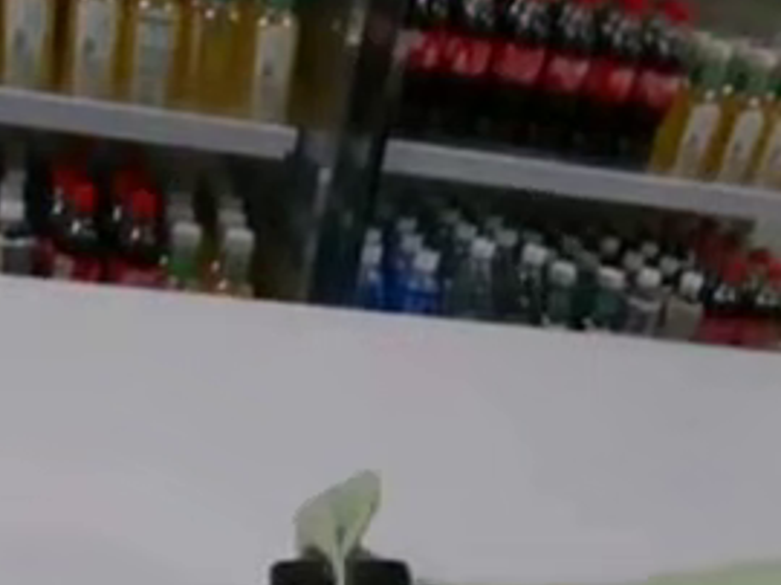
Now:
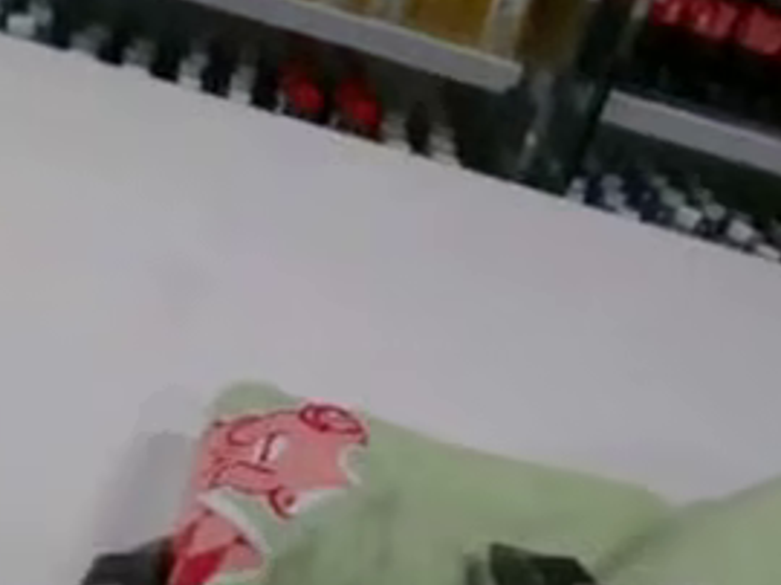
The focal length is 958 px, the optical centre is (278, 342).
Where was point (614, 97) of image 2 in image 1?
[392, 145]
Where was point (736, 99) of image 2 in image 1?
[506, 130]
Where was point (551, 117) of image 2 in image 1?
[334, 173]
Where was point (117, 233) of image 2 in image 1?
out of view
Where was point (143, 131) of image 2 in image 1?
out of view
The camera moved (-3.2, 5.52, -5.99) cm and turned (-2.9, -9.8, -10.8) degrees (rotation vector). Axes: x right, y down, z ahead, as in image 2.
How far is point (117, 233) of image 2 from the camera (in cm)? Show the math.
Same point in image 1: out of view, so can't triangulate
Depth by eye ≈ 37.4 cm
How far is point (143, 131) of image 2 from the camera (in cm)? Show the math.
Same point in image 1: out of view, so can't triangulate
Depth by eye ≈ 46.1 cm
